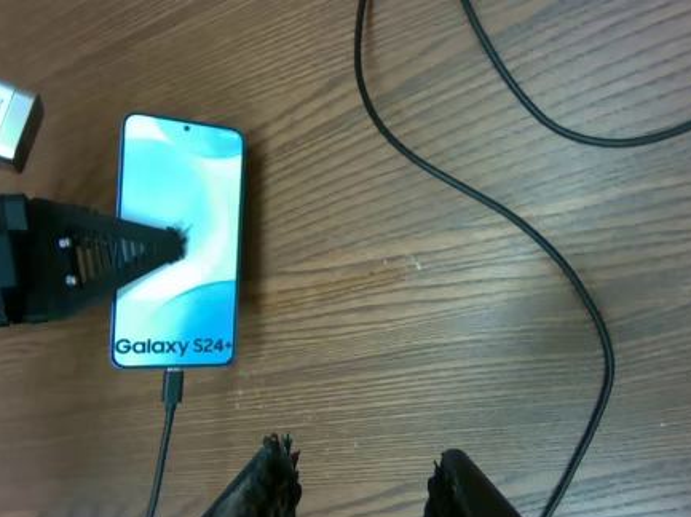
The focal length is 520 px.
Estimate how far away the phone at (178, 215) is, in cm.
33.4
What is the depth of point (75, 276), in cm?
28.5
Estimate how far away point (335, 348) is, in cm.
36.7
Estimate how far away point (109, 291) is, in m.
0.29
